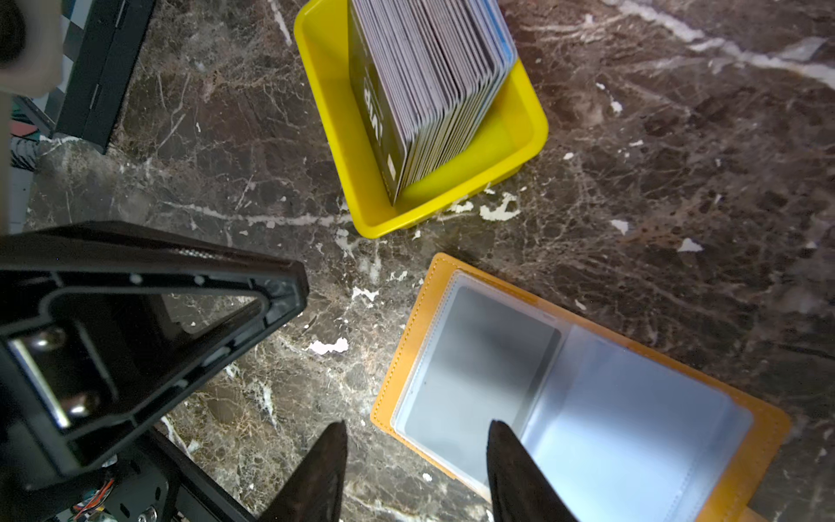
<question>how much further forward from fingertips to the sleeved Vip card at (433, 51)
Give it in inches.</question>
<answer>Approx. 3.6 inches.</answer>
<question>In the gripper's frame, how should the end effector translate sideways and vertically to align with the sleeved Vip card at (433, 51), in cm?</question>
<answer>You'd move 1.0 centimeters to the right and 11.0 centimeters up.</answer>
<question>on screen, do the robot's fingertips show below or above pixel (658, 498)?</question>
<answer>The robot's fingertips appear above pixel (658, 498) in the picture.</answer>
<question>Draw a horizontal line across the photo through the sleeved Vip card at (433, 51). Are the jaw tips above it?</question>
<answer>No.</answer>
